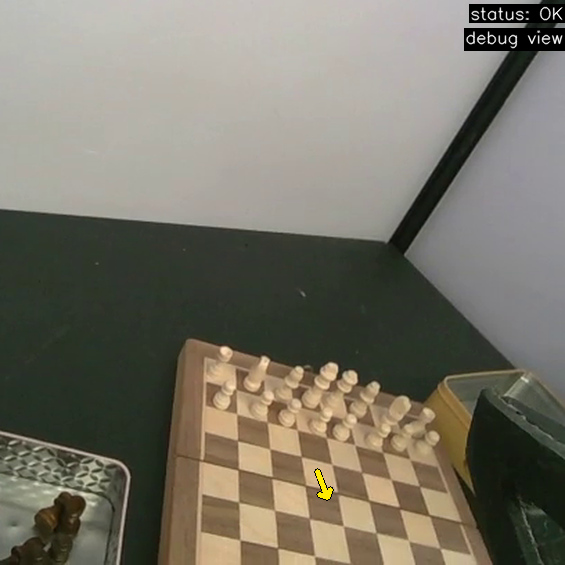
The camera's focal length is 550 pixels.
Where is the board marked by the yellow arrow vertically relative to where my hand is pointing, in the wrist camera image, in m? down by 0.325 meters
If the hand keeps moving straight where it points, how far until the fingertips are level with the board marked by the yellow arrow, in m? 0.246 meters
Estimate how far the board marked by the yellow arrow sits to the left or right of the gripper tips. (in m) right by 0.088 meters
